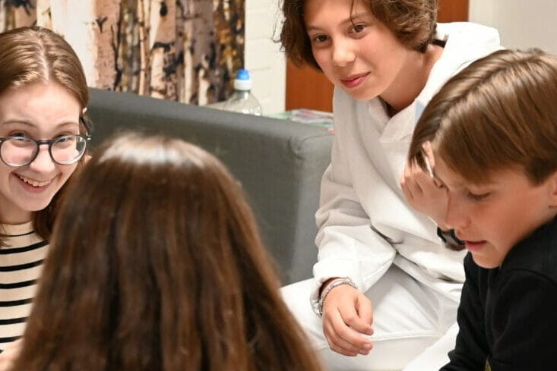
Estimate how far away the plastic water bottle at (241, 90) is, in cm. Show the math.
Edge pixels: (242, 68), (242, 113)
True size ≈ 15.1 cm
Apparent size = 113 − 68 = 45 px
Focal length ≈ 1170 px
Distance from the camera = focal length × true size ÷ apparent size = 1170 × 15.1 ÷ 45 = 392.6 cm
